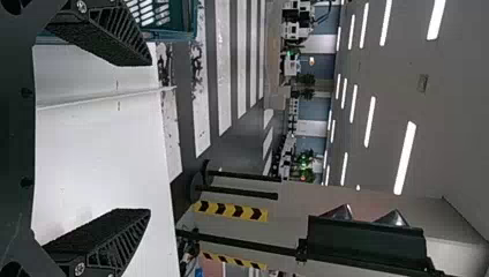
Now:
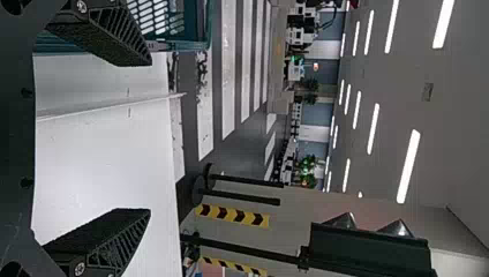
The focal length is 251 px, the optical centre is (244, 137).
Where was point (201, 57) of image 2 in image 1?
[195, 53]
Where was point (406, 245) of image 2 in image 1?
[403, 235]
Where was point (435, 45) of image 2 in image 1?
[429, 36]
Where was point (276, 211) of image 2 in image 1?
[274, 206]
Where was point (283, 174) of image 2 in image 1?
[281, 169]
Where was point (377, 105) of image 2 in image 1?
[374, 99]
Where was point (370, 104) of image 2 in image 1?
[367, 98]
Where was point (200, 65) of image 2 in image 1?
[194, 61]
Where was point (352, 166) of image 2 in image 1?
[350, 160]
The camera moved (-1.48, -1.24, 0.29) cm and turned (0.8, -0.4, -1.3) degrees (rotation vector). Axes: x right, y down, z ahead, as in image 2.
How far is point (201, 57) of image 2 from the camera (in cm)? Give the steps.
In image 1: (195, 53)
Lens distortion: small
With the camera's turn undone = (195, 53) rotated by (-0.8, 0.4, 1.3) degrees = (199, 56)
Parallax in x = 199 - 201 = -2 px, too small to triangulate
Depth ≈ 247.3 cm
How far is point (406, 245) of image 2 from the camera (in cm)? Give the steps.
In image 1: (403, 235)
Lens distortion: small
With the camera's turn undone = (403, 235) rotated by (-0.8, 0.4, 1.3) degrees = (404, 243)
Parallax in x = 404 - 406 = -2 px, too small to triangulate
Depth ≈ 155.0 cm
